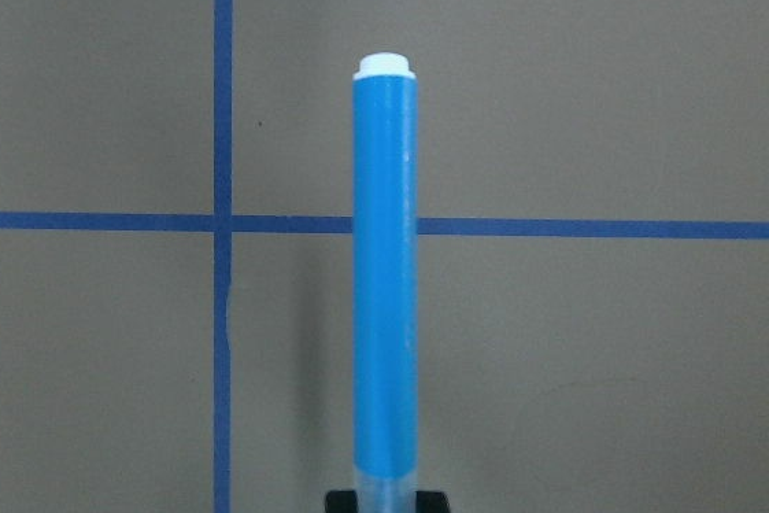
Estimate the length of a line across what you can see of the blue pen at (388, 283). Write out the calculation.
Actual span ≈ 1.3 cm
Edges: (354, 283), (414, 283)
Apparent span = 414 - 354 = 60 px
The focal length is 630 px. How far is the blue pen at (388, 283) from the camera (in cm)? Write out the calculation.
Distance = focal length * actual span / apparent span = 630 * 1.3 / 60 = 13.7 cm
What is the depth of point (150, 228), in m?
0.362
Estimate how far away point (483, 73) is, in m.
0.347
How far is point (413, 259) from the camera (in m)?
0.136
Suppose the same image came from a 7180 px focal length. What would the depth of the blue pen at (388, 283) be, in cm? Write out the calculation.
Distance = focal length * actual span / apparent span = 7180 * 1.3 / 60 = 155.6 cm
